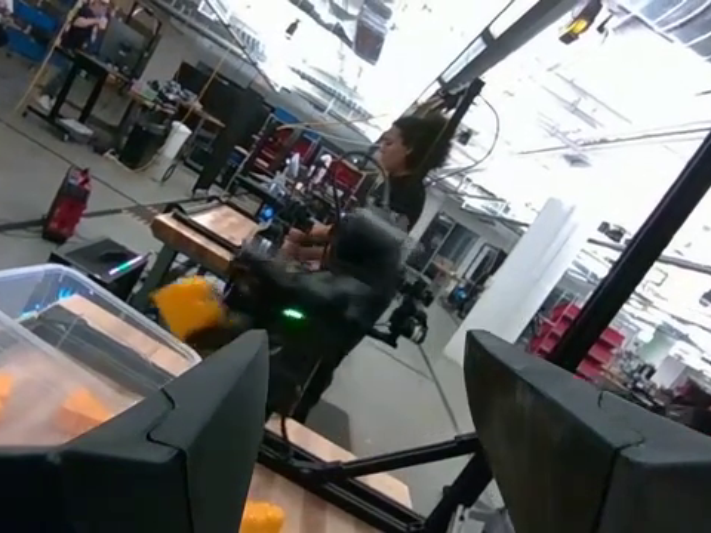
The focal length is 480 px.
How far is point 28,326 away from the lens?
0.637 metres

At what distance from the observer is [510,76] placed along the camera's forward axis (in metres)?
4.534

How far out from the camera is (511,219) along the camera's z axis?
5.481 meters

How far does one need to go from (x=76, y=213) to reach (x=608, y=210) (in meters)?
4.650

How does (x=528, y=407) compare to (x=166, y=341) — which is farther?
(x=166, y=341)

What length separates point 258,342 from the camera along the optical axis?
9.6 centimetres

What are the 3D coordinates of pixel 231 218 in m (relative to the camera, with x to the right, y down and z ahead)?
(-0.632, -0.245, 2.415)

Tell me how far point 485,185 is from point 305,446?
5.018 m

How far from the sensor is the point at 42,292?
0.628 meters

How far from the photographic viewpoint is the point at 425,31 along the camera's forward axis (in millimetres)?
4759

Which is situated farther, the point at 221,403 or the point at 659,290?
the point at 659,290

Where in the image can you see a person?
(403, 148)

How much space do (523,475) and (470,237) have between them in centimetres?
561.8

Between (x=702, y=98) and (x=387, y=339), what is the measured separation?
2.751 metres

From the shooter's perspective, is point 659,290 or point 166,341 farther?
point 659,290

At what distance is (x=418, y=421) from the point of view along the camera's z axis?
3.808 meters

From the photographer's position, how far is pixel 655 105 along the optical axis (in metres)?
3.607

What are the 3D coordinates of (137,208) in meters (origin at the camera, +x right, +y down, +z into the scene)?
(-2.042, -0.547, 4.361)
